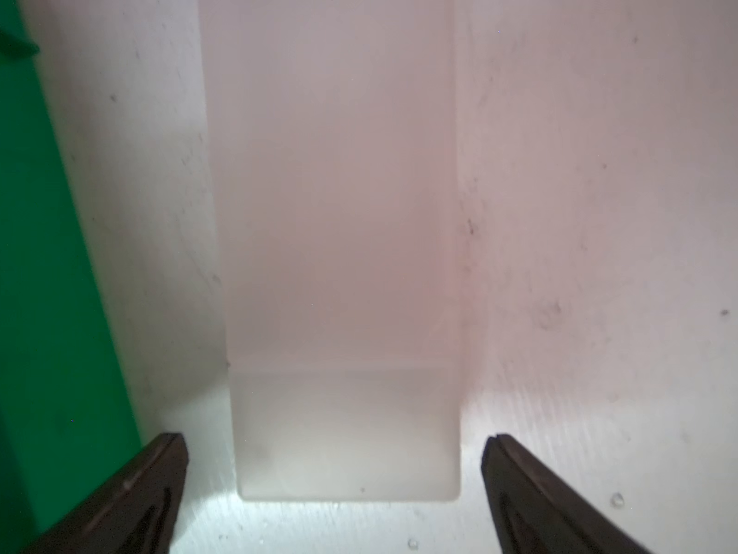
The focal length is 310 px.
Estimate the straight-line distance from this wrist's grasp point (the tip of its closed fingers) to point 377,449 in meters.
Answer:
0.027

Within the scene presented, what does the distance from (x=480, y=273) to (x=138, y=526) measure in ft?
0.391

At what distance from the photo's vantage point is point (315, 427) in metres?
0.116

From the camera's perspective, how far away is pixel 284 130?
108 millimetres

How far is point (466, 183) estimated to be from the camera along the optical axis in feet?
0.377

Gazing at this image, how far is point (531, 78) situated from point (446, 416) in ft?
0.381

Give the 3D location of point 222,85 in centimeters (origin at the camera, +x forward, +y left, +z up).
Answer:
(10.4, 5.1, 6.2)

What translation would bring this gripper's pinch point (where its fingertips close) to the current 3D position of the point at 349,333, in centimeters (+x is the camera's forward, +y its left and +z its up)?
(2.0, 0.0, 3.1)

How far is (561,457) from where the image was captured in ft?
0.412

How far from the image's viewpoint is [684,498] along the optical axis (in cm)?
12.7

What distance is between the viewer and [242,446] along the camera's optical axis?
115mm

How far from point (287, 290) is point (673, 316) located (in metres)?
0.140

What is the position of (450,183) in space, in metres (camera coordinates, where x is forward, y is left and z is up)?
(0.115, -0.029, 0.031)

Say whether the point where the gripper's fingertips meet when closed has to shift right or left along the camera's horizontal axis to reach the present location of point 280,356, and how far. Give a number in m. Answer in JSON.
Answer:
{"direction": "left", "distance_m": 0.026}

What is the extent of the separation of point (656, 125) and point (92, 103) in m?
0.196

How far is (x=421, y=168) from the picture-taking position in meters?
0.114

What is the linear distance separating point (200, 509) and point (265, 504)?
28 millimetres

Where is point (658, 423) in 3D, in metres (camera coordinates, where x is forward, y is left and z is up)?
(0.125, -0.107, -0.051)

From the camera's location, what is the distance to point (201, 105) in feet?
0.343

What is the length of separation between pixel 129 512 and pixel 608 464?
15.7cm

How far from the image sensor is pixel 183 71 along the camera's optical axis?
4.06 inches

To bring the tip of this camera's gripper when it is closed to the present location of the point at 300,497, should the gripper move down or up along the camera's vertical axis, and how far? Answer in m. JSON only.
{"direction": "down", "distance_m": 0.029}
